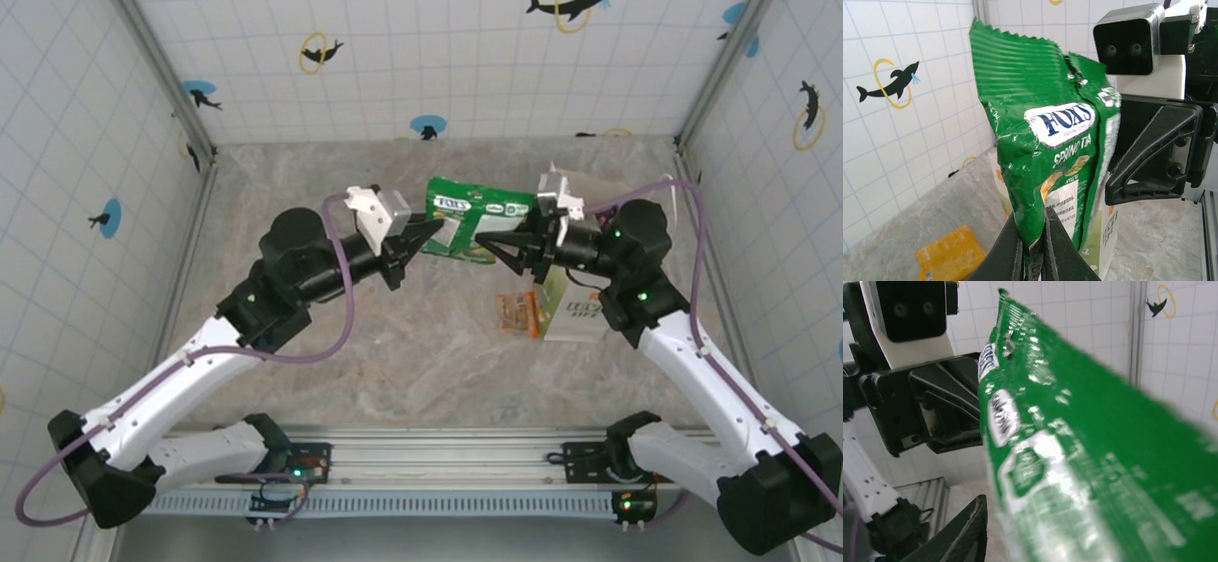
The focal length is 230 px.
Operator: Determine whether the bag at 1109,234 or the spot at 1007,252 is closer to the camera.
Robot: The spot at 1007,252.
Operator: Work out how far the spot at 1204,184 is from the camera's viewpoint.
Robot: About 648 millimeters.
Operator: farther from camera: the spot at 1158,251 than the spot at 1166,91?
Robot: Yes.
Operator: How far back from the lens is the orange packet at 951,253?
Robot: About 491 millimeters.
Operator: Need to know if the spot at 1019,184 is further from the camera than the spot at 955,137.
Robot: No.
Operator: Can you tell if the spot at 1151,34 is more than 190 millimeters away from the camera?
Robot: No.
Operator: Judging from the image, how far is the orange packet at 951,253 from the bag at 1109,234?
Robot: About 331 millimeters.
